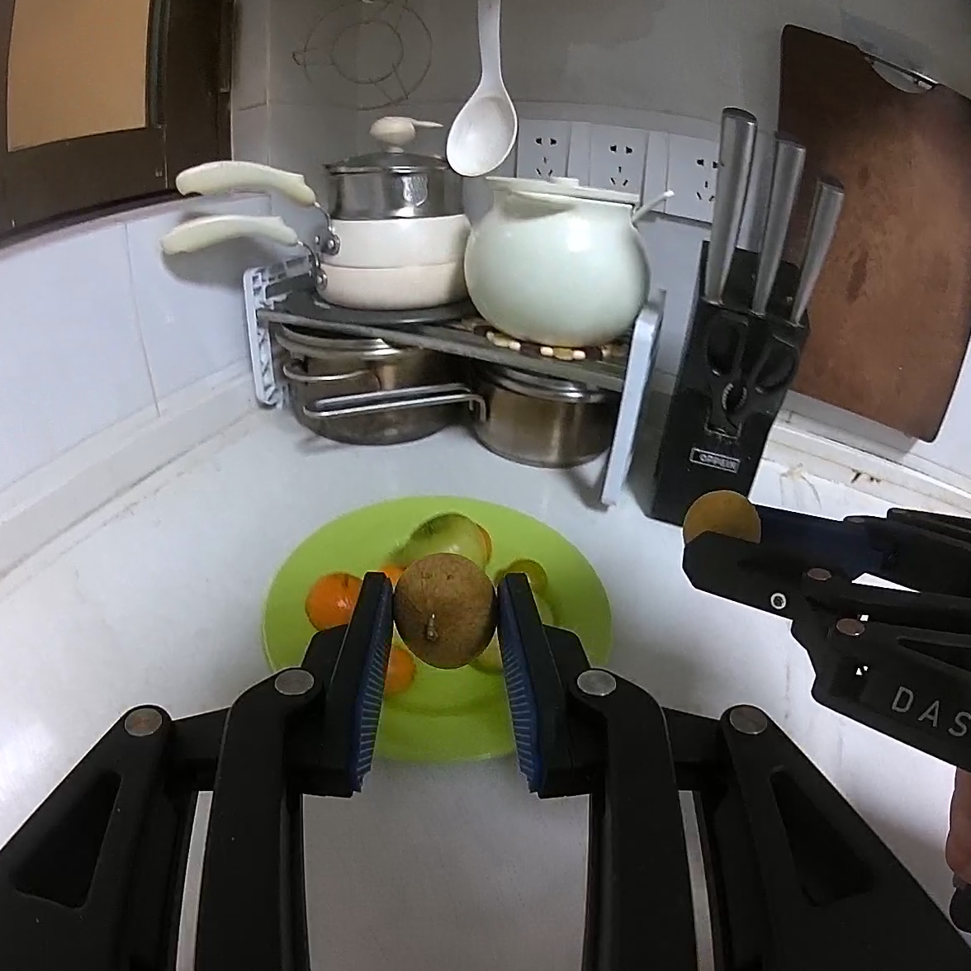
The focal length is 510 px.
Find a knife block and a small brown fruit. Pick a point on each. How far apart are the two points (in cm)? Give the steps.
Knife block: pixel (741, 357), depth ~ 30.8 cm
Small brown fruit: pixel (442, 596), depth ~ 11.2 cm
Offset in the image plane ~ 23.1 cm
Depth offset = 30.8 - 11.2 = 19.6 cm
Straight-line distance = sqrt(offset in the image plane**2 + depth offset**2) = sqrt(23.1**2 + 19.6**2) = 30.3 cm
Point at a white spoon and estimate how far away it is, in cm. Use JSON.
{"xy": [484, 130], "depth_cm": 40.2}
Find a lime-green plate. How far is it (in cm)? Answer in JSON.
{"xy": [452, 715], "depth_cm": 25.4}
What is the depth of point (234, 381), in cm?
53.2
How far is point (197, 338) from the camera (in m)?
0.480
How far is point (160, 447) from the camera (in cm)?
45.6
